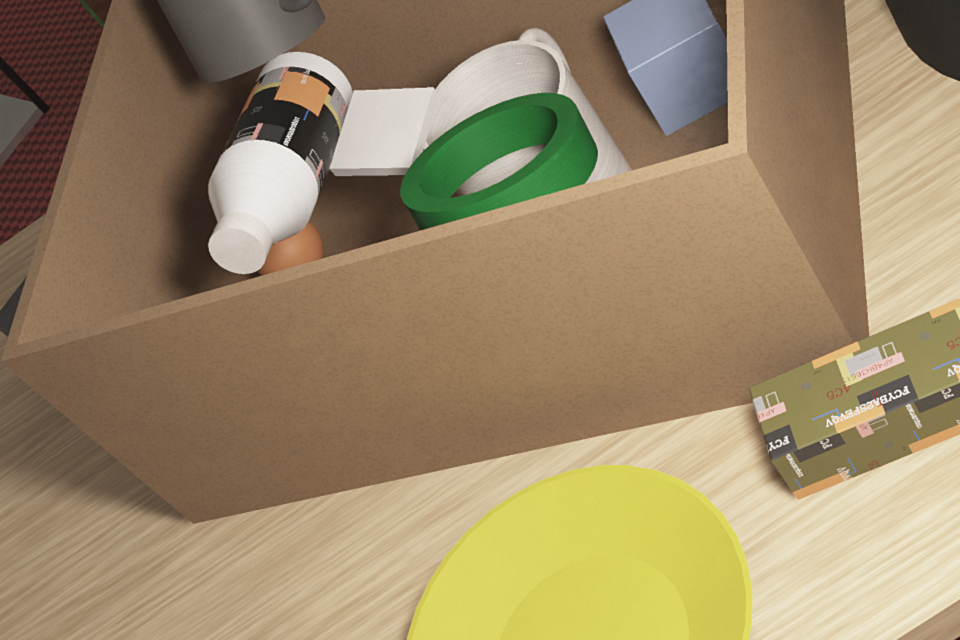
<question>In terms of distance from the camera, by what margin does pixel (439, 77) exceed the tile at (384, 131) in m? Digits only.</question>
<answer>0.157</answer>
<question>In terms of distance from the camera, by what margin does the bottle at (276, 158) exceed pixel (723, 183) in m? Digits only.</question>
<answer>0.168</answer>
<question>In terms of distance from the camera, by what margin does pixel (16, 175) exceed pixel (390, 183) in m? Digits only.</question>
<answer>1.567</answer>
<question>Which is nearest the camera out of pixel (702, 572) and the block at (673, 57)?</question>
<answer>pixel (702, 572)</answer>
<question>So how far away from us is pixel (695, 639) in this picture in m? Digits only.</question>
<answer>0.772</answer>
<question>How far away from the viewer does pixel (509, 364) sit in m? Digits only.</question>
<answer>0.833</answer>
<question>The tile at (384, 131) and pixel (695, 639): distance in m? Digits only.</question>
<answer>0.331</answer>
